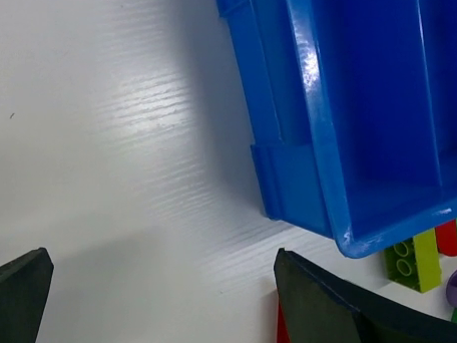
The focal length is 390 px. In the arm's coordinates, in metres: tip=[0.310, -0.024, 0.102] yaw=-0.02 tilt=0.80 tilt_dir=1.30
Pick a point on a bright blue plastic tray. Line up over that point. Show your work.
Bright blue plastic tray: pixel (368, 64)
Where the gripper would land: (128, 224)
Error right in the image ≈ 0.153 m
Error up in the image ≈ 0.100 m
Image right, in the arm's axes = (cos(yaw), sin(yaw)) = (cos(-0.02), sin(-0.02)) = (1.000, -0.020)
Image up, in the arm's axes = (-sin(yaw), cos(yaw)) = (0.020, 1.000)
Move = error right × image right + error up × image up = 0.153 × (1.000, -0.020) + 0.100 × (0.020, 1.000) = (0.155, 0.097) m
Goal = tip + move = (0.310, -0.024) + (0.155, 0.097) = (0.465, 0.073) m
Distance to move = √(0.155² + 0.097²) = 0.183 m
Lined up before moving (within 0.02 m)? 0.183 ≥ 0.02, so no
